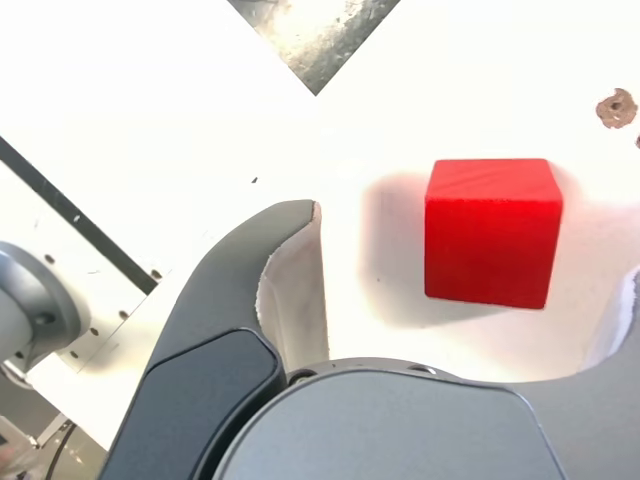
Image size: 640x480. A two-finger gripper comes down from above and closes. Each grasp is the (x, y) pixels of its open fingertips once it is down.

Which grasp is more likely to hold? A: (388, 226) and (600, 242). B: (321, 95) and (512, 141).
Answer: A

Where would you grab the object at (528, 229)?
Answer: [[404, 212], [580, 219]]

